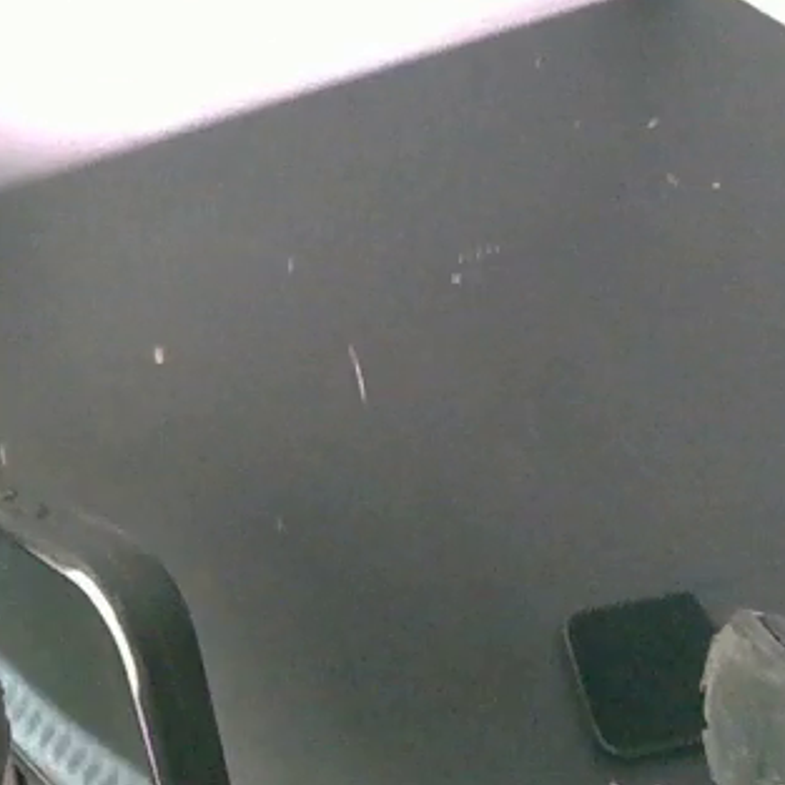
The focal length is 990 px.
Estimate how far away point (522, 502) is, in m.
0.523
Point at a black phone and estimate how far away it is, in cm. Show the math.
Pixel: (635, 650)
Edges: (634, 603), (661, 753)
Size in pixels = √((661 - 634)² + (753 - 603)²) = 152 px
Real size ≈ 7.0 cm
Depth = focal length · real size / size in pixels = 990 · 7.0 / 152 = 45.6 cm
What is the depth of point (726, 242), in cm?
64.6
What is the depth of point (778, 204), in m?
0.666
